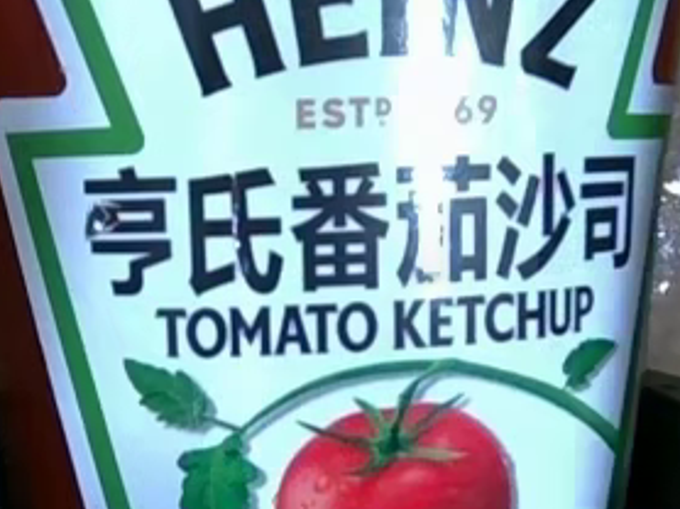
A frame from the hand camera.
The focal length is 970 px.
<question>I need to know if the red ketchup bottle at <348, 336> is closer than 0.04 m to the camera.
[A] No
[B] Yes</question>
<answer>A</answer>
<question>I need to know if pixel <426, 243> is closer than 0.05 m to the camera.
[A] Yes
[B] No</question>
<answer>B</answer>
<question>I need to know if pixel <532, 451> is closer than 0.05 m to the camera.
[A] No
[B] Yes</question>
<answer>A</answer>
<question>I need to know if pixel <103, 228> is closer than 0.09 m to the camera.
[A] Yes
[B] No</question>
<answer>A</answer>
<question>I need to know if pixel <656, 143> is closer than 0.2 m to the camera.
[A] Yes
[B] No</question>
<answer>A</answer>
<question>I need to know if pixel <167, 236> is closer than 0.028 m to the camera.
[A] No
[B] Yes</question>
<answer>A</answer>
